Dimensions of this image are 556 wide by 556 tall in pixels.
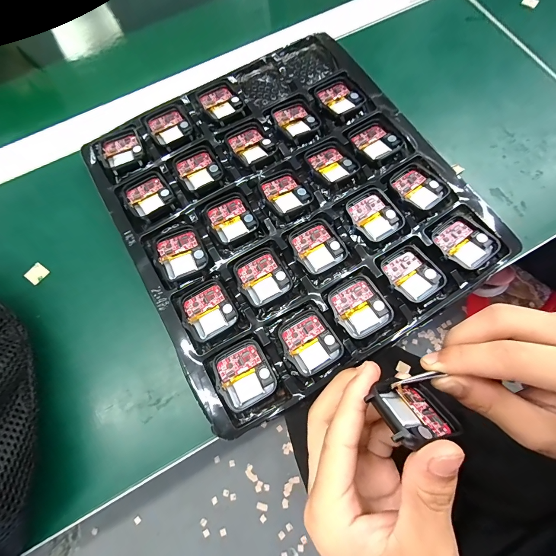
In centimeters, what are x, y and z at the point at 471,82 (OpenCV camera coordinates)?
(20.5, -20.8, 30.6)

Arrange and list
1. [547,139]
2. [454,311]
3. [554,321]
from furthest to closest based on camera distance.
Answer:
[454,311]
[547,139]
[554,321]

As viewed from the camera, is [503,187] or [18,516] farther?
[503,187]

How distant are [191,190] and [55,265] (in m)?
0.140

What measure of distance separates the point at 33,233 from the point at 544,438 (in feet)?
1.347

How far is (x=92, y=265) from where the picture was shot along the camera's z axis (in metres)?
0.256

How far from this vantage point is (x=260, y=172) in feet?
0.830

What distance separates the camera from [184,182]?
250mm

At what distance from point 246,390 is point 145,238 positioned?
145mm

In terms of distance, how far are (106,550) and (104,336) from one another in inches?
35.98

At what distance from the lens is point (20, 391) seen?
20.6 centimetres

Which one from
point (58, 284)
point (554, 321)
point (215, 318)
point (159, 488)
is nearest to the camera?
point (554, 321)

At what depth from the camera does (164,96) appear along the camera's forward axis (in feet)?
1.305

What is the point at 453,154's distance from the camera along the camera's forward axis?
0.281 m

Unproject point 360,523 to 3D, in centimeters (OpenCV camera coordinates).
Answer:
(4.1, 12.4, 14.5)

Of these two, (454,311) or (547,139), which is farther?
(454,311)

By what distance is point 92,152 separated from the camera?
26.1cm

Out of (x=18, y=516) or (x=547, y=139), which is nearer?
(x=18, y=516)

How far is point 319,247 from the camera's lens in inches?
9.14

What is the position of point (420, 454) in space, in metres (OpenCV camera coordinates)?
(0.066, 0.081, 0.133)

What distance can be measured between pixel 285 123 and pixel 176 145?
0.330 feet

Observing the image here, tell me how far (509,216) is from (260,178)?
23.0 centimetres

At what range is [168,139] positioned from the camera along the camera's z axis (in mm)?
265
